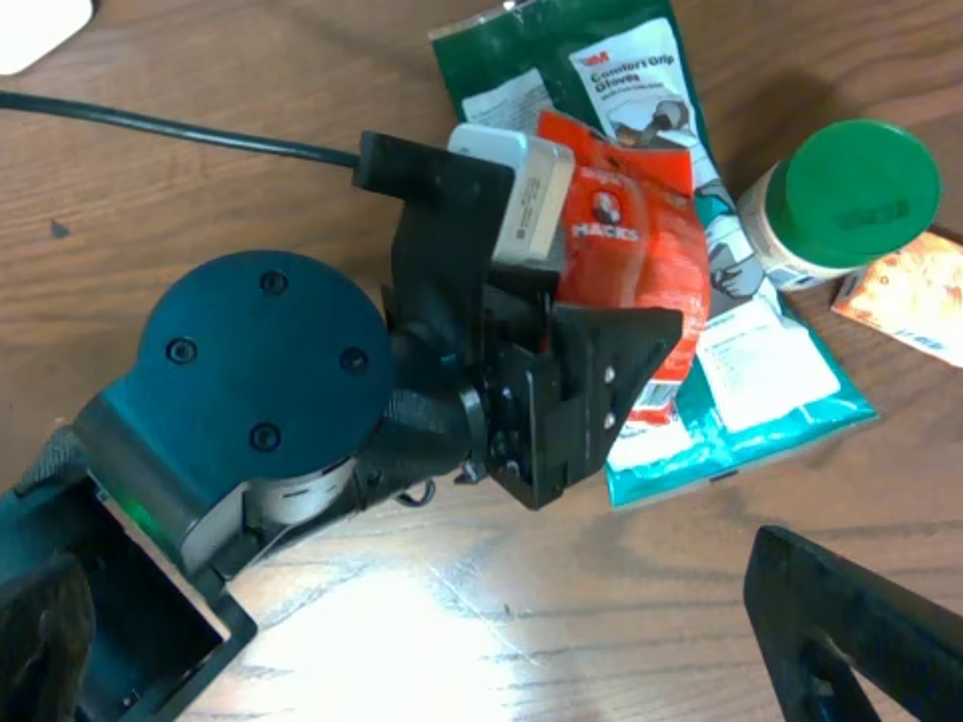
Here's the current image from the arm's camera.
<question>Going by the image alone, is the orange sachet on the right or the left of the dark green packet @ [568, 83]?
[A] right
[B] left</question>
<answer>A</answer>
<question>Which vertical direction in the image should the gripper move in to line up with the dark green packet @ [568, 83]?
[A] down
[B] up</question>
<answer>B</answer>
<question>Would a person carrying the green-lidded bottle over to the red packet @ [628, 223] have to move it toward the right or the left side of the photo?
[A] right
[B] left</question>
<answer>B</answer>
